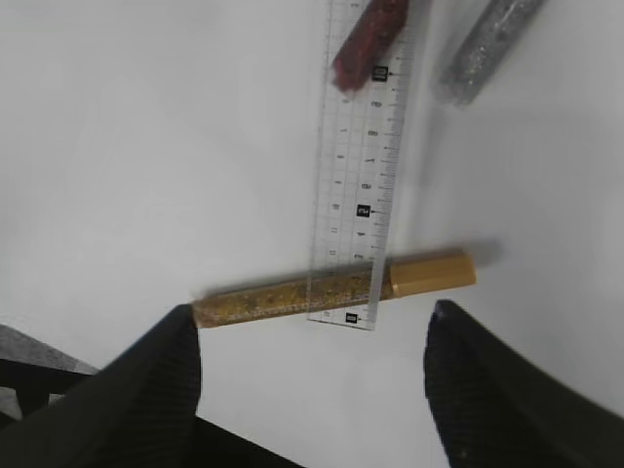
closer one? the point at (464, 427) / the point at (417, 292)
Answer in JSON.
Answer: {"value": "point at (464, 427)"}
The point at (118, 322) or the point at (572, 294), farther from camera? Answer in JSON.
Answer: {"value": "point at (118, 322)"}
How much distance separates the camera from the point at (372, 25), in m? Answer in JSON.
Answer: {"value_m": 0.156}
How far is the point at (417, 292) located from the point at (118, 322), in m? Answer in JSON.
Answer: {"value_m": 0.158}
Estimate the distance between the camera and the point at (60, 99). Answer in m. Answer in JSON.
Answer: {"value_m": 0.206}
